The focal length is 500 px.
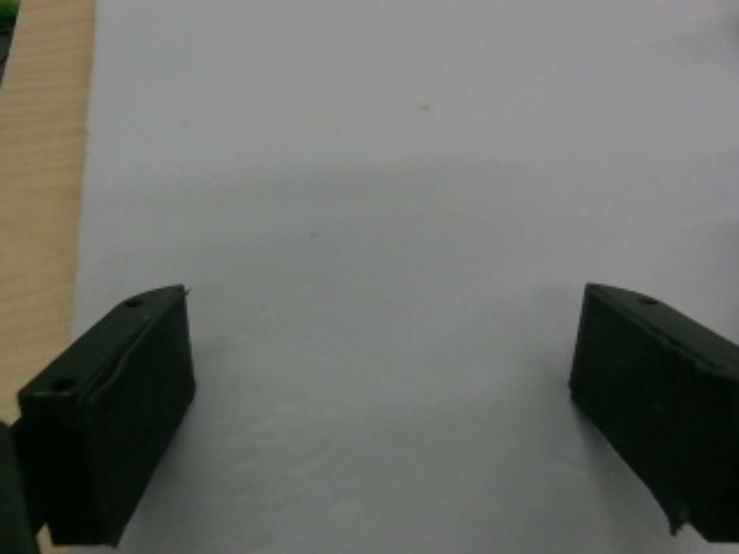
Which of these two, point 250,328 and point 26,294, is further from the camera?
point 26,294

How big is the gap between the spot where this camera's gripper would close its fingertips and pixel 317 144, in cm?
4.9

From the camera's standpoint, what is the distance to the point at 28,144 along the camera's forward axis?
154 millimetres

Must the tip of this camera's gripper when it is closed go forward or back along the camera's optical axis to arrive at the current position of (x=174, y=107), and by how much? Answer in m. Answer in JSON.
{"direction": "forward", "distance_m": 0.025}

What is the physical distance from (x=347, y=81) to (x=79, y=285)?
0.305 ft

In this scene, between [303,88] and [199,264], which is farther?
[303,88]

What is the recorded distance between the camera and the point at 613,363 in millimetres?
81

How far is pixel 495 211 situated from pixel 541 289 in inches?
1.14

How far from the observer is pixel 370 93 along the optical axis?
142mm

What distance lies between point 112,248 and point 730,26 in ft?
0.647

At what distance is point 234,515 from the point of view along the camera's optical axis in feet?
0.257

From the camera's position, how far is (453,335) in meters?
0.111

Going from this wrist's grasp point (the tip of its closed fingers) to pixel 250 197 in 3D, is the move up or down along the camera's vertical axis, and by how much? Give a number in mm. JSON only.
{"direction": "up", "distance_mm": 26}

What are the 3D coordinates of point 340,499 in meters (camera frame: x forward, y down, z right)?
(0.083, 0.037, -0.005)

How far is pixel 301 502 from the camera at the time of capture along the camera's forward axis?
8.0 centimetres

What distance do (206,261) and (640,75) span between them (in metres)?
0.139

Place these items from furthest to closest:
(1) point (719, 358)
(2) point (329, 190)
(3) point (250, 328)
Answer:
(2) point (329, 190)
(3) point (250, 328)
(1) point (719, 358)

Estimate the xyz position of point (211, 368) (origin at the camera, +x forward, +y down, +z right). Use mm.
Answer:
(90, 17, -29)

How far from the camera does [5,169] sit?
14.9 cm

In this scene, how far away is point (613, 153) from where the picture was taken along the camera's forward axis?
13.1cm

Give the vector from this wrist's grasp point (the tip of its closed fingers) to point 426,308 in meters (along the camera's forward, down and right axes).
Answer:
(0.001, 0.000, 0.009)

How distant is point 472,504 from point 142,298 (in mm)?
66

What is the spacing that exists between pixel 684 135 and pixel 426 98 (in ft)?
0.239

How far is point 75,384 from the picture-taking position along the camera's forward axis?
60mm

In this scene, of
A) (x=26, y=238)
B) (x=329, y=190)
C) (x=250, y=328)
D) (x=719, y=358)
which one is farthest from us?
(x=26, y=238)

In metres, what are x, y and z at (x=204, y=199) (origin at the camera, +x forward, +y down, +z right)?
(0.113, -0.018, -0.038)

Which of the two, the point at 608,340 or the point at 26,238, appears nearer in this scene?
the point at 608,340
